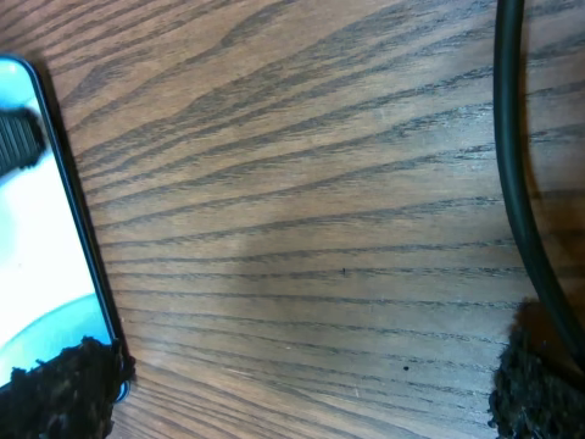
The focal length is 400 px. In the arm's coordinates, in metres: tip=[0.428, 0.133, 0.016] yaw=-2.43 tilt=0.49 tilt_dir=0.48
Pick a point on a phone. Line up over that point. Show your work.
Phone: at (0, 268)
Where the gripper would land: (354, 311)
Offset right in the picture ≈ -0.151 m
Offset up in the picture ≈ -0.010 m (as if seen from straight overhead; perspective puts the point's pixel above the landing spot)
Picture right, in the arm's axes = (cos(yaw), sin(yaw)) = (cos(-2.43), sin(-2.43)) = (-0.757, -0.653)
Picture up, in the arm's axes = (-sin(yaw), cos(yaw)) = (0.653, -0.757)
Move = offset right * picture right + offset up * picture up = -0.151 * (-0.757, -0.653) + (-0.010) * (0.653, -0.757) = (0.108, 0.106) m
Goal = tip + move = (0.428, 0.133) + (0.108, 0.106) = (0.536, 0.239) m
Distance to move = sqrt(0.108^2 + 0.106^2) = 0.151 m
Lined up already (within 0.02 m)? 0.151 >= 0.02, so no
